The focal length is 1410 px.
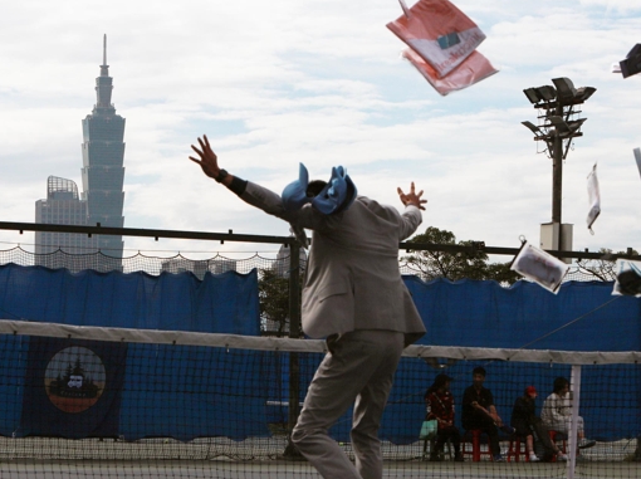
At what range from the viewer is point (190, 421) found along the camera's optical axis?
15.4 metres

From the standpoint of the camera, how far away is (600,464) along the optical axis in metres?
17.3

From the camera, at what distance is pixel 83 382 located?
15388mm

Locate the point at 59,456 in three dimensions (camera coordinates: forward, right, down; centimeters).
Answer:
(1463, -272, 226)

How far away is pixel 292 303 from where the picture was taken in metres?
17.1

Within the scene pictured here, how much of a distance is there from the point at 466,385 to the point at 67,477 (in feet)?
23.2

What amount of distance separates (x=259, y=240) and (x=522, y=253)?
7.59 m

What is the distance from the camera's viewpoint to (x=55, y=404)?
15284mm

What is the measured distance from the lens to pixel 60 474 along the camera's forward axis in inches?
485

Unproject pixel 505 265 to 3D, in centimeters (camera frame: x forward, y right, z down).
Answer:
(2406, 316, 45)

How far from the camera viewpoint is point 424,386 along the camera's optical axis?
17.2 metres

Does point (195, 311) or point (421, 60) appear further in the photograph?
point (195, 311)

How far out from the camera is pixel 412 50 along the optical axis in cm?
863

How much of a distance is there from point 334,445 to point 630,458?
1115cm

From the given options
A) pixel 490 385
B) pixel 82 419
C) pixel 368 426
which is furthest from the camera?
pixel 490 385

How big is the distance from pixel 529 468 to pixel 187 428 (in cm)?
380

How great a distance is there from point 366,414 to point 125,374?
866 centimetres

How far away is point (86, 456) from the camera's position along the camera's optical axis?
49.8ft

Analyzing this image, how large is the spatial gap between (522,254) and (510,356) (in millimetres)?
895

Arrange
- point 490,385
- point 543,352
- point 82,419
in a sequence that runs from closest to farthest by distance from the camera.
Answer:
point 543,352 → point 82,419 → point 490,385

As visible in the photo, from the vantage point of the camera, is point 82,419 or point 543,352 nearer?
point 543,352

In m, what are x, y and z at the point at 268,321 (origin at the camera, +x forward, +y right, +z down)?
(17.41, -0.65, 1.01)
